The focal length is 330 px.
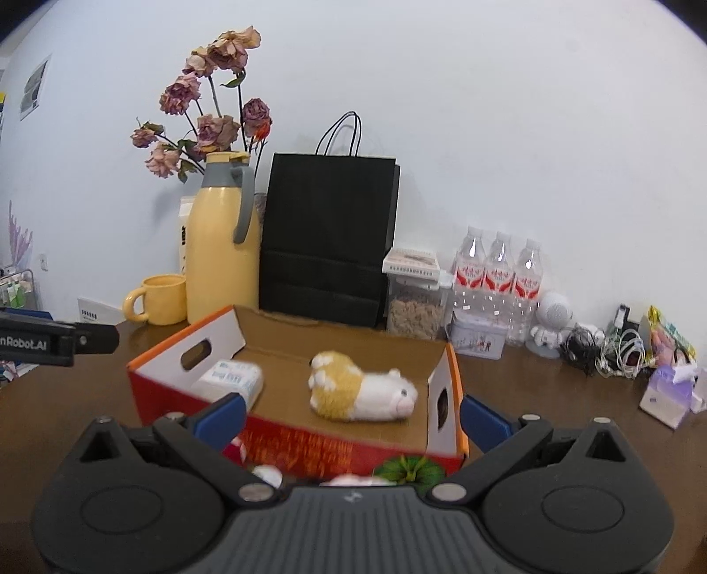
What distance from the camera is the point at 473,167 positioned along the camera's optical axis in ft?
1.978

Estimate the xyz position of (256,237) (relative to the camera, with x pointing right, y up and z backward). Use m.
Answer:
(-0.173, 0.143, -0.557)

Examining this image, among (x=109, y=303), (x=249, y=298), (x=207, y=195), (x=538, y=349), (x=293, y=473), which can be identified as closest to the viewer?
(x=293, y=473)

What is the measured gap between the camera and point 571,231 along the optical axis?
0.586 metres

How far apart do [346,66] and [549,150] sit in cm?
48.7

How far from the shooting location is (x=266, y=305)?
680 mm

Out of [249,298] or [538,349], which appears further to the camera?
[538,349]

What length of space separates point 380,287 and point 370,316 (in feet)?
0.193

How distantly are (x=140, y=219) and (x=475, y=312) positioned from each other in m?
0.980

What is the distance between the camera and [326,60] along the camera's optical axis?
58.7cm

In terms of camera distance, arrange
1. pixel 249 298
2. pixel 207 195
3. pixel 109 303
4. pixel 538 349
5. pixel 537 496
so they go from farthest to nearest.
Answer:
pixel 109 303, pixel 538 349, pixel 249 298, pixel 207 195, pixel 537 496

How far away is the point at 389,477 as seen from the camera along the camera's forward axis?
245 mm

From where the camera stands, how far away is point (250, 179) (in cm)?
46.2

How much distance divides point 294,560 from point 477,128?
0.739 meters

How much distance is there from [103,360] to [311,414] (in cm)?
34.9

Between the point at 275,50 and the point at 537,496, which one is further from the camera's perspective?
the point at 275,50

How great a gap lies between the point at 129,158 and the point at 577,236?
1280 millimetres

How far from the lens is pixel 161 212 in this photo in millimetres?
811

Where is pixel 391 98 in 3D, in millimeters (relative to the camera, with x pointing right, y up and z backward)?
(81, 474, -592)

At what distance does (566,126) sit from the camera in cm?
51.3

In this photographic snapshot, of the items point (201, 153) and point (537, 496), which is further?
point (201, 153)

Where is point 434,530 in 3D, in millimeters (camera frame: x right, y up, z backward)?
(14, -36, -46)

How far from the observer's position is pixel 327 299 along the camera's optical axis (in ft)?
2.103
